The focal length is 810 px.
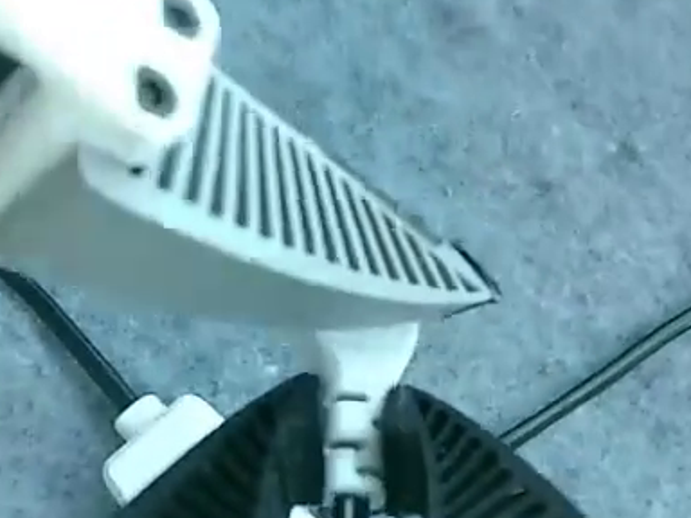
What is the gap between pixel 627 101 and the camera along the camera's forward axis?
0.743ft

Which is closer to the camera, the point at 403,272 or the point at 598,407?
the point at 403,272

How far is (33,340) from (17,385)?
11mm

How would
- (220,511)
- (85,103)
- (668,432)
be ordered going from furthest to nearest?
(668,432), (220,511), (85,103)

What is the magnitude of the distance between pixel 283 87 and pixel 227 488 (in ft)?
0.476

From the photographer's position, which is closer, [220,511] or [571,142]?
[220,511]

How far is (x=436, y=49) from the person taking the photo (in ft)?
0.751

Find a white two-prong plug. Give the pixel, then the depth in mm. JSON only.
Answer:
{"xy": [364, 360], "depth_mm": 122}

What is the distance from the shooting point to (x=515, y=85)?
0.745 ft

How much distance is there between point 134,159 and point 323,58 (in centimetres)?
15.5

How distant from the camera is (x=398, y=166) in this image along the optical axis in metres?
0.220

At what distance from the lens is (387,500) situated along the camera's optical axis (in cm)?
11.9

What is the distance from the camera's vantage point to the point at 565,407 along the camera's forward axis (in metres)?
0.202

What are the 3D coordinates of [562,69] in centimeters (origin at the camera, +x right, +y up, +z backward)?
(6.2, 5.5, -22.9)

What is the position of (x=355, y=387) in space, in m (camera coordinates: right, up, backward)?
(0.002, -0.019, -0.121)

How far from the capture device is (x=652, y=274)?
0.215 meters

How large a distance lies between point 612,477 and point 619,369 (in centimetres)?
2.7

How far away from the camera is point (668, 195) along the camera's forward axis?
220mm
